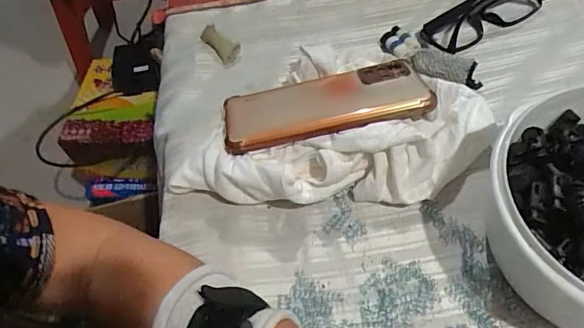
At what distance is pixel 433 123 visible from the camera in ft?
1.165

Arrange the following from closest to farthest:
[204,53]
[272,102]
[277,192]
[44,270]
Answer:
[44,270] < [277,192] < [272,102] < [204,53]

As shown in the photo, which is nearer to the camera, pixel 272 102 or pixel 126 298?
pixel 126 298

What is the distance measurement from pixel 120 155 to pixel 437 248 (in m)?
0.641

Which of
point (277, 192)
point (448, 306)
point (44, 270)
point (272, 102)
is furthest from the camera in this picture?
point (272, 102)

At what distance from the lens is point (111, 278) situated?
273mm

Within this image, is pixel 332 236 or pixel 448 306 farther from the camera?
pixel 332 236

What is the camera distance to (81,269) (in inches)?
10.74

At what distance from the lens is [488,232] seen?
32.7cm

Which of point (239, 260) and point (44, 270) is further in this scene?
point (239, 260)

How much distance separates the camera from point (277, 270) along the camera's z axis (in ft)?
1.059

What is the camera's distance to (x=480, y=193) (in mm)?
340

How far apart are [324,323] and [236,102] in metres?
0.195

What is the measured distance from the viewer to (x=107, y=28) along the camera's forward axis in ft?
2.657

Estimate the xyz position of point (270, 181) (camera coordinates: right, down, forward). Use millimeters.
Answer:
(-15, 13, 326)

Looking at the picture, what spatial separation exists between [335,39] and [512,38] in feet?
0.560

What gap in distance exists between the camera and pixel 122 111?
84.6 centimetres

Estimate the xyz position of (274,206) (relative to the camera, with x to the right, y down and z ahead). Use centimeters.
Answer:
(-1.4, 3.3, 35.4)

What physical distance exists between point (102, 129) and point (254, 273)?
0.598 meters

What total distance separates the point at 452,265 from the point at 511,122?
10.3 cm

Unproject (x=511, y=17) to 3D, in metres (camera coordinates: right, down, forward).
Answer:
(0.220, -0.147, 0.455)

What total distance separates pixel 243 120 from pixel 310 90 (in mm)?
66

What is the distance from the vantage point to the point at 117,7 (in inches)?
30.27
